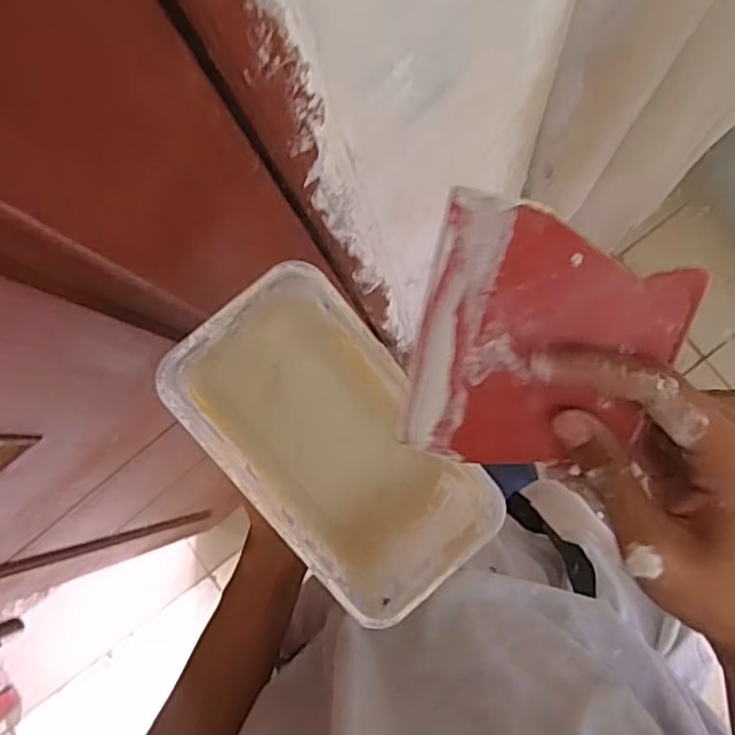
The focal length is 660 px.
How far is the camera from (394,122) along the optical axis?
0.442 meters

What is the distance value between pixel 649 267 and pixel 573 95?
114.4 centimetres

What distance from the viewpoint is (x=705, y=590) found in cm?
26.7

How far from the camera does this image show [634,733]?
367 millimetres

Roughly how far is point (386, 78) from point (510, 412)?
0.219m

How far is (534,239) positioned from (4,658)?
69.46 inches

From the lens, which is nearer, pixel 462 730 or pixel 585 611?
pixel 462 730

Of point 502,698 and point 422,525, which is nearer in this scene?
point 502,698

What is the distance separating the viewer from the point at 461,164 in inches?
23.30

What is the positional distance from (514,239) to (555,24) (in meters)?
0.301

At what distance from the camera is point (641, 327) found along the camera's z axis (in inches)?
10.67

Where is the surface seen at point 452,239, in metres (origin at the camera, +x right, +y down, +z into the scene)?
(0.037, -0.055, 0.286)

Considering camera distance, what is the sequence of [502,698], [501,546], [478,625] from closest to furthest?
[502,698] → [478,625] → [501,546]

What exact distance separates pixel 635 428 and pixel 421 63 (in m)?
0.254

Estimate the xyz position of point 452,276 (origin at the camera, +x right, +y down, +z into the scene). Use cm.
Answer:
(3.7, -4.0, 29.0)

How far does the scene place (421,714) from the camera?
35.1 cm

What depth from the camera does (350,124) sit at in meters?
0.408

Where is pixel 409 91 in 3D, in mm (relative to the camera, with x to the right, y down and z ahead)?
(27, -176, 420)

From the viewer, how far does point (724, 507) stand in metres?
0.257

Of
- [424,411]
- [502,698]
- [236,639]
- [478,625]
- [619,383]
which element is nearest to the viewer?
[619,383]

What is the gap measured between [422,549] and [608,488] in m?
0.178

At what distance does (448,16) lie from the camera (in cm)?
37.6

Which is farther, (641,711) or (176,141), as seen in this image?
(641,711)
